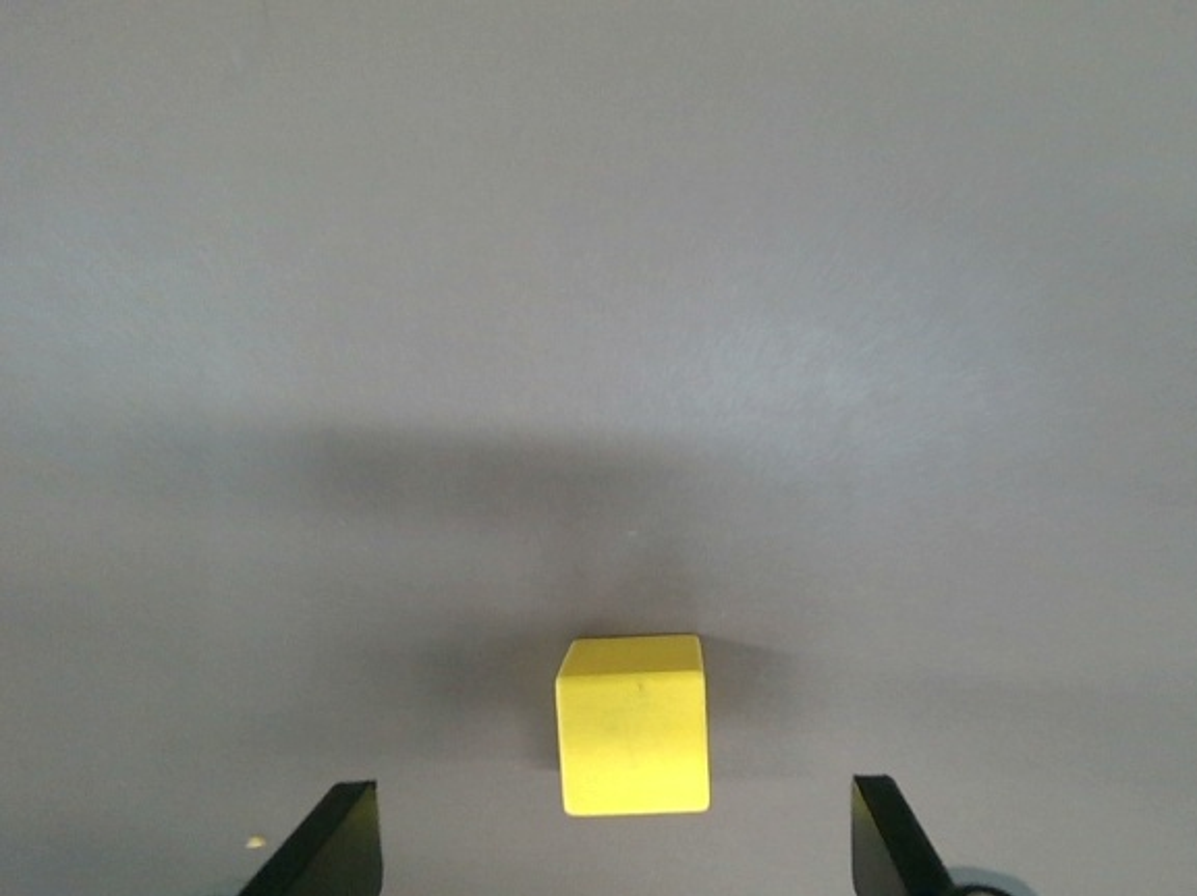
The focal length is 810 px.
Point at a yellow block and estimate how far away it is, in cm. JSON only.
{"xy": [633, 726], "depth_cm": 25.6}
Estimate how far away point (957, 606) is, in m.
0.305
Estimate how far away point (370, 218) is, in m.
0.294
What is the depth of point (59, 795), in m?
0.316
